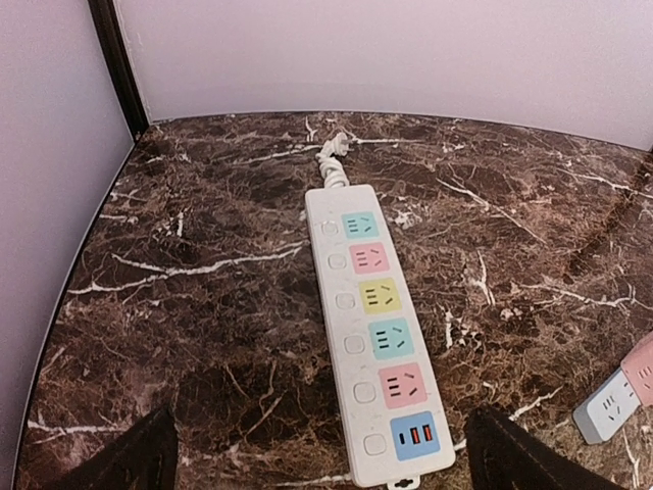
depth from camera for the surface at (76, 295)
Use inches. 13.2 inches
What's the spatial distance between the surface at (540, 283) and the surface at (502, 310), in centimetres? 7.1 centimetres
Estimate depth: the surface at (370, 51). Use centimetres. 49.7 centimetres
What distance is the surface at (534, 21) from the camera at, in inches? 16.6 inches
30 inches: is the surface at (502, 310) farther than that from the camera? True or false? false
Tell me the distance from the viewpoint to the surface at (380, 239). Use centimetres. 34.5 centimetres
